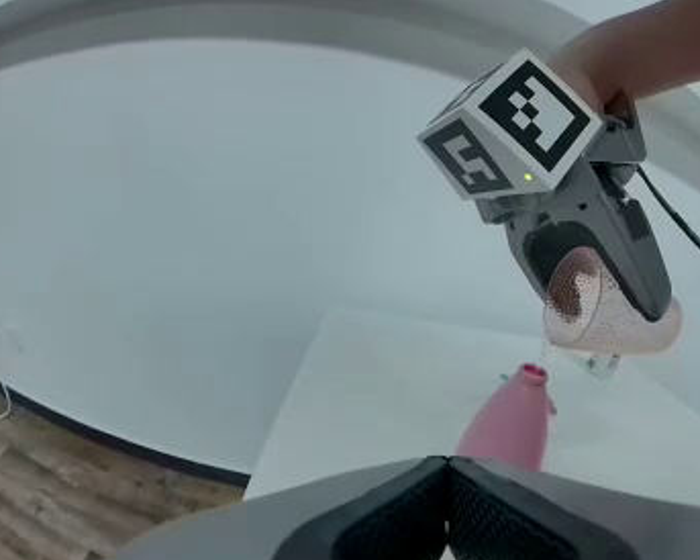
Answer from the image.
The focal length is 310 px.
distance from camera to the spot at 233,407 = 0.912 metres
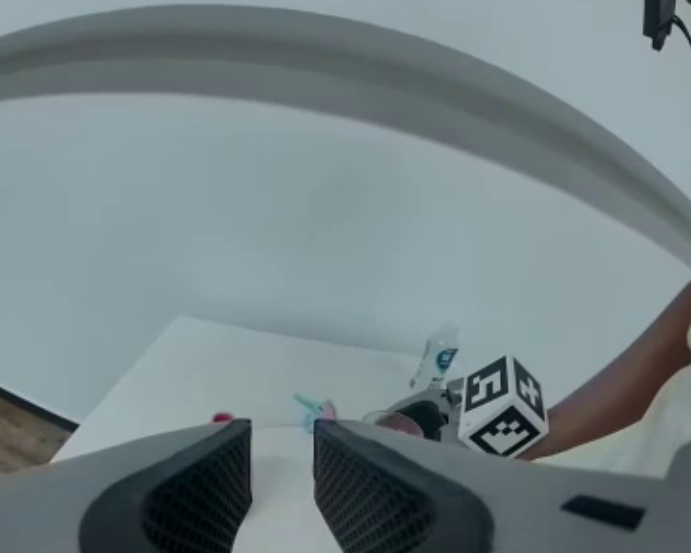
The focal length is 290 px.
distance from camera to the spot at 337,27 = 0.501 metres
